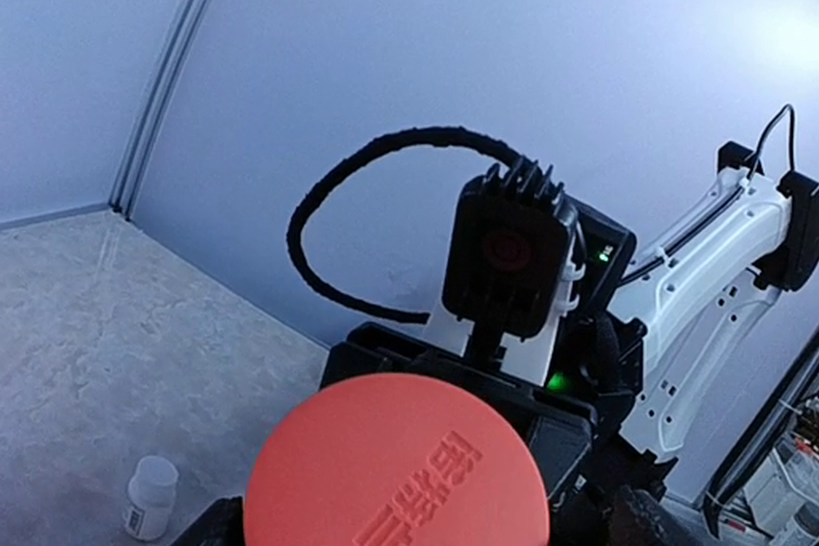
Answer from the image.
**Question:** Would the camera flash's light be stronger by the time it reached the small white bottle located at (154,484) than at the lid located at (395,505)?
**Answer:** No

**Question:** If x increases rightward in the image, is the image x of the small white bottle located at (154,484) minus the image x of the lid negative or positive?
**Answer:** Negative

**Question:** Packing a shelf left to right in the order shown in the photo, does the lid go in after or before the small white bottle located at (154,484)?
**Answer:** After

